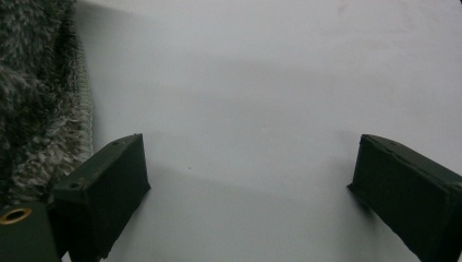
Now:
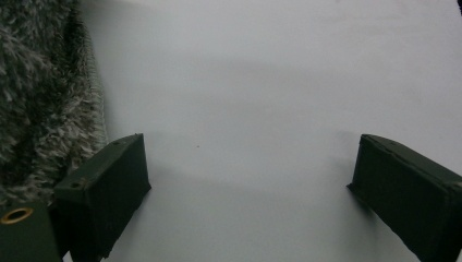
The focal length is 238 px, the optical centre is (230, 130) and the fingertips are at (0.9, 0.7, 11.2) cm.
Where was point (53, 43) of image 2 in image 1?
[41, 58]
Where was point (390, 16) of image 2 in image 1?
[394, 29]
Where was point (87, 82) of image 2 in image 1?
[76, 98]
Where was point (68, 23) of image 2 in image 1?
[59, 35]
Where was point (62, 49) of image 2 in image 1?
[52, 62]
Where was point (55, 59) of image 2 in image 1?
[43, 74]
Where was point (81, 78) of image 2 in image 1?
[69, 94]
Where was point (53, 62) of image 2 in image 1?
[41, 78]
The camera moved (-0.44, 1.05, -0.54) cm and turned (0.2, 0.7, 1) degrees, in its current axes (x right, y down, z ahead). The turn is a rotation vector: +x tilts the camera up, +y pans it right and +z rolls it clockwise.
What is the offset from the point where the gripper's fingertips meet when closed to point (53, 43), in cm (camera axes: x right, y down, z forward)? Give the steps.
Match in image 1: (41, 58)
Lens distortion: small
Corrected for the turn = (41, 58) rotated by (-0.2, -0.7, -1) degrees = (35, 62)
Shift in y = 62 - 43 = 19 px
Pixels from centre = 62 - 130 = -68 px
Depth = (focal length * move down - pixels from centre * move ahead) / shift = (238 * 1.05 - (-68) * (-0.54)) / 19 = (249.9 - 36.72) / 19 = 213.18 / 19 = 11.2 cm
Right of the camera: about -8.5 cm
Down from the camera: about -4.1 cm
From the fingertips = (right, down, depth) - fingertips = (-8.5, -4.1, 11.2) - (0.9, 0.7, 11.2) = (-9.4, -4.8, 0.0) cm
Between the fingers? no
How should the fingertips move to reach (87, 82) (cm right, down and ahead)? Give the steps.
Match in image 1: (76, 98)
Lens distortion: small
Corrected for the turn = (76, 98) rotated by (-0.2, -0.7, -1) degrees = (71, 101)
Shift in y = 101 - 82 = 19 px
Pixels from centre = 101 - 130 = -29 px
Depth = (focal length * move down - pixels from centre * move ahead) / shift = (238 * 1.05 - (-29) * (-0.54)) / 19 = (249.9 - 15.66) / 19 = 234.24 / 19 = 12.3 cm
Right of the camera = (x - centre x) * depth / focal length = (87 - 230) * 12.3 / 238 = -7.4 cm
Down from the camera = (y - centre y) * depth / focal length = (82 - 130) * 12.3 / 238 = -2.5 cm
From the fingertips = (right, down, depth) - fingertips = (-7.4, -2.5, 12.3) - (0.9, 0.7, 11.2) = (-8.3, -3.2, 1.1) cm
Between the fingers? no
